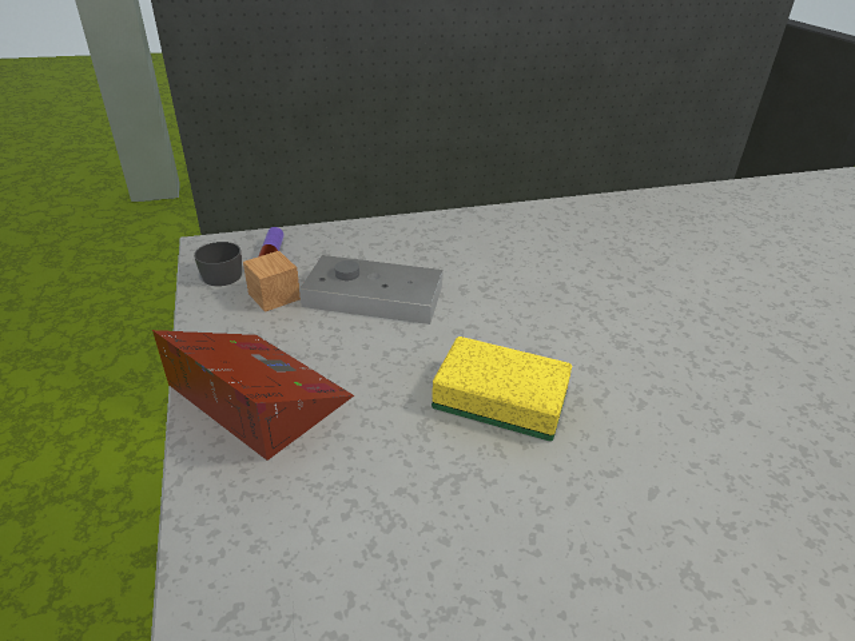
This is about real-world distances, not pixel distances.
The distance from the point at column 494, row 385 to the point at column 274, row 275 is 23.7 centimetres.
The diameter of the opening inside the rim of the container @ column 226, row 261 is 4.2 centimetres.
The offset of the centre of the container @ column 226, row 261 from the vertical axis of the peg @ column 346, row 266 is 13.5 centimetres.
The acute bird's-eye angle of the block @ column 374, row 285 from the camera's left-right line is 11 deg.
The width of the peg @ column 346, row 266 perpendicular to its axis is 2.4 centimetres.
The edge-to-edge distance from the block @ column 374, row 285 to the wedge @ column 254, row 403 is 5.6 centimetres.
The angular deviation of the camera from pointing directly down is 54 deg.
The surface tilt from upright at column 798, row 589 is 90 deg.
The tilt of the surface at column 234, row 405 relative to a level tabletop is 90 deg.
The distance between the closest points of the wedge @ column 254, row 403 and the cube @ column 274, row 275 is 3.5 centimetres.
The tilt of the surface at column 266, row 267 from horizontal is 1 deg.
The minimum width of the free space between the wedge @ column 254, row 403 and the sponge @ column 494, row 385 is 6.3 centimetres.
